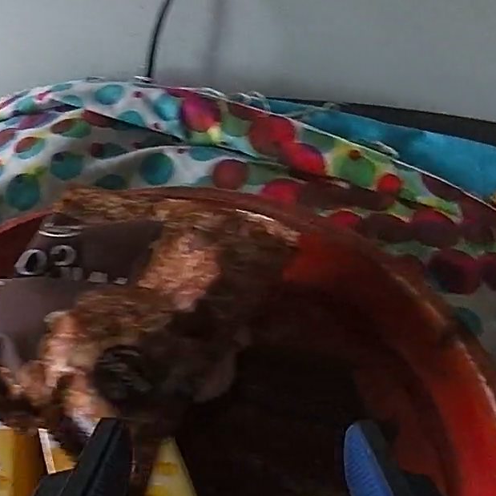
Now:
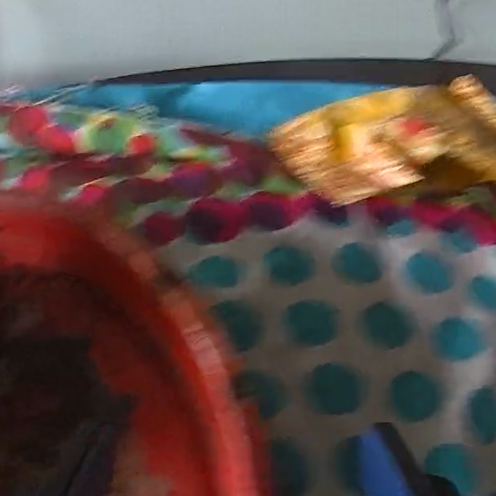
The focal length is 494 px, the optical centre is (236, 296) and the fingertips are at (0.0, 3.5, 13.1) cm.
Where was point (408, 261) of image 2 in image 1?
out of view
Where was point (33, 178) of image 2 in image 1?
[280, 191]
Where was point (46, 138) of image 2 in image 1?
[291, 153]
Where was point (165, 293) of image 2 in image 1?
[458, 341]
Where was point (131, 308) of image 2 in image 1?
[401, 342]
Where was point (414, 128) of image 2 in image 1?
out of view
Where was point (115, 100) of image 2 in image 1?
[355, 131]
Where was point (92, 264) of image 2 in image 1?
[365, 295]
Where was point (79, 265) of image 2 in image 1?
[346, 292]
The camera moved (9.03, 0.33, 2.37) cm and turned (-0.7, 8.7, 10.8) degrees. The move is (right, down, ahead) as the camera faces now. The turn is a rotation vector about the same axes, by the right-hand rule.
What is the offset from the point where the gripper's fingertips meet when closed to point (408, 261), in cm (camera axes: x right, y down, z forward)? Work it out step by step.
Same point in image 1: out of view, so can't triangulate
Depth ≈ 23.3 cm
Right of the camera ≈ 8.5 cm
Down from the camera ≈ -1.7 cm
Offset = (right, down, depth) - fingertips = (8.5, -1.7, 23.3) - (0.0, 3.5, 13.1) = (8.5, -5.2, 10.2) cm
Between the fingers? no
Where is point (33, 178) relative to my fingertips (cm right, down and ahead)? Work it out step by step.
Same point in image 1: (280, 191)
Lens distortion: too large to triangulate
Depth ≈ 27.4 cm
Right of the camera ≈ -12.3 cm
Down from the camera ≈ -7.2 cm
Offset = (right, down, depth) - fingertips = (-12.3, -7.2, 27.4) - (0.0, 3.5, 13.1) = (-12.3, -10.7, 14.3) cm
Between the fingers? no
